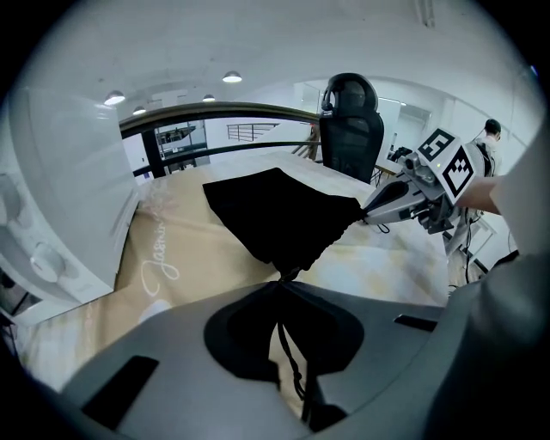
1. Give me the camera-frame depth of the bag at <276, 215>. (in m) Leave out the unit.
0.225
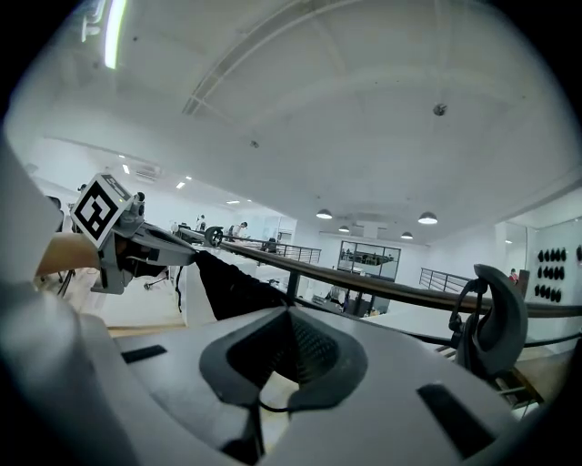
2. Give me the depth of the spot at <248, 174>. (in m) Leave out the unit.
3.259
